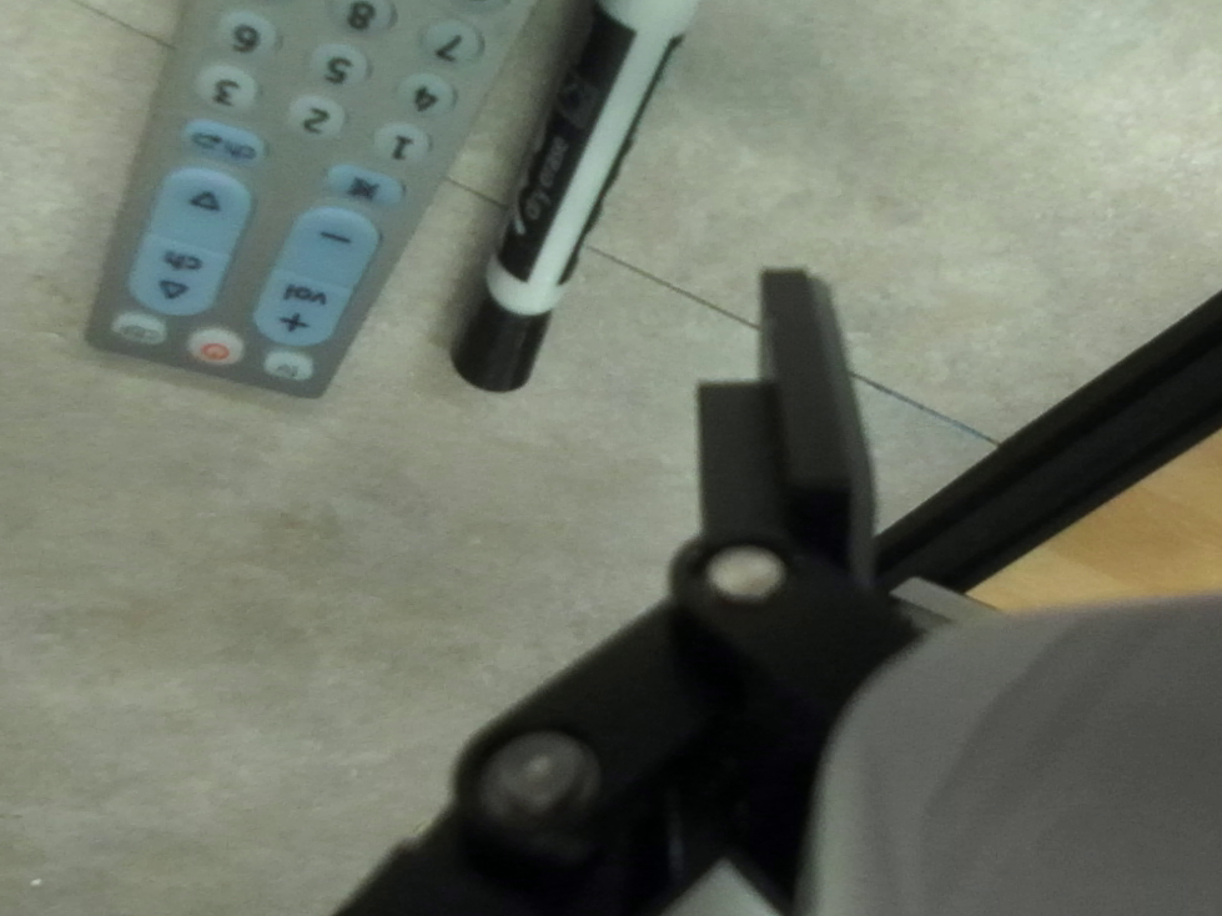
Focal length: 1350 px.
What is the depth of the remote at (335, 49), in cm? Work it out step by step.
Real size ≈ 4.7 cm
Opposite edges: (188, 2), (483, 96)
Size in pixels = sqrt((483 - 188)^2 + (96 - 2)^2) = 310 px
Depth = focal length * real size / size in pixels = 1350 * 4.7 / 310 = 20.5 cm
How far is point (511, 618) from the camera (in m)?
0.395
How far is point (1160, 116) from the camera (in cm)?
27.5
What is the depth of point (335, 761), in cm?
44.8
